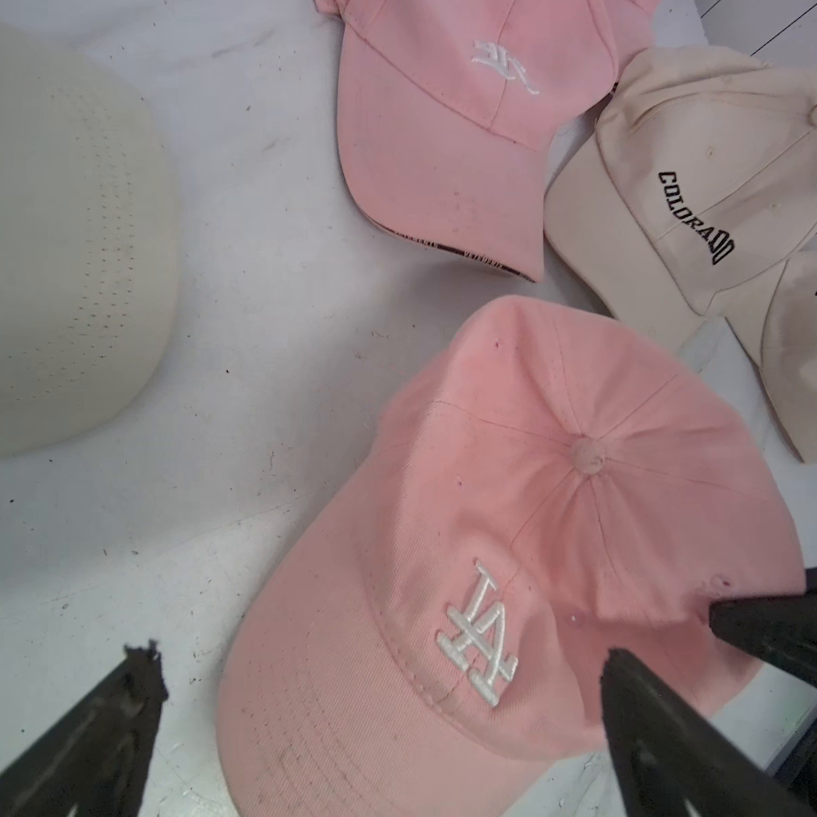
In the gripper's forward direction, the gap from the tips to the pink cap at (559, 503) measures 100 millimeters.
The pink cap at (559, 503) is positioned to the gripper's right.
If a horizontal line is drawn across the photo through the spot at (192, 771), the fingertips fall above it.
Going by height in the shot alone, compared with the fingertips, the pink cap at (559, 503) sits higher.
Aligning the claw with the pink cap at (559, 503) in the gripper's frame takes 83 millimeters to the right and 38 millimeters down.
